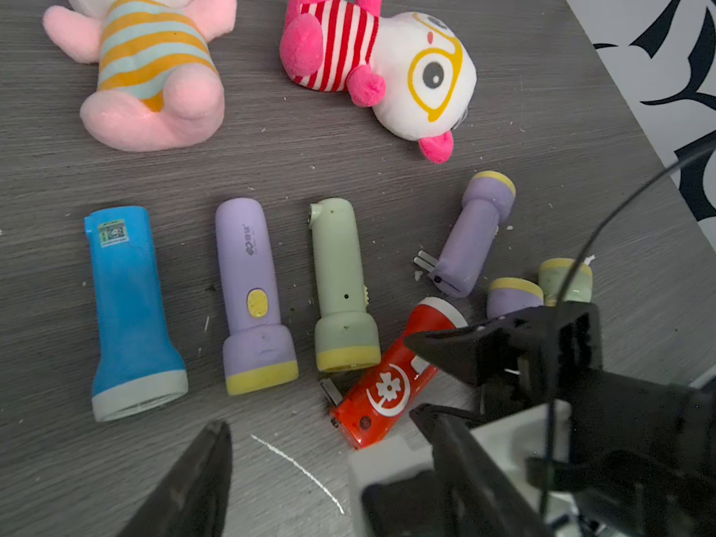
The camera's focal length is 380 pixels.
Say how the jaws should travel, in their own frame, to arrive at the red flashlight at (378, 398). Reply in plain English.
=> Measured from the fingertips in gripper coordinates, the red flashlight at (378, 398) lies 34 mm to the right, 116 mm down and 111 mm forward.
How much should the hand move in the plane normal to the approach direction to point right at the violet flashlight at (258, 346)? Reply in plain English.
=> The alignment correction needed for the violet flashlight at (258, 346) in the end effector's frame is 41 mm to the left and 70 mm down.
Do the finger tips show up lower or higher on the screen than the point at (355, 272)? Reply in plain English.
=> In the photo, the finger tips appear lower than the point at (355, 272).
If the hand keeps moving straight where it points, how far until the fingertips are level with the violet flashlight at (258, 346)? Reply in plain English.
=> For the fingertips to be even with the violet flashlight at (258, 346), the arm must advance 107 mm.
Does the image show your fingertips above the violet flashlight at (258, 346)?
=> No.
